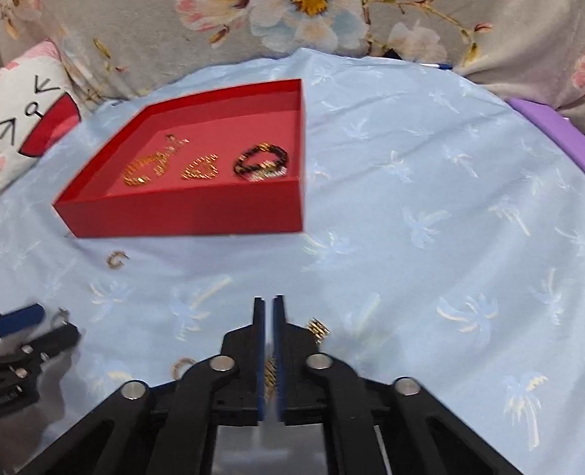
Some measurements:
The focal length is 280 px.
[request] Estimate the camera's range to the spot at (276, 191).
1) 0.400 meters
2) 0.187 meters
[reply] 2) 0.187 meters
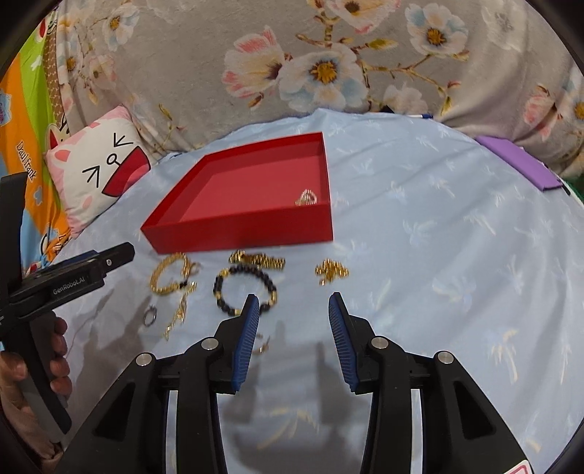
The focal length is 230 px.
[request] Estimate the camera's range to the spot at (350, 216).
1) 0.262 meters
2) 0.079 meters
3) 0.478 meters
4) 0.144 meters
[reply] 1) 0.262 meters
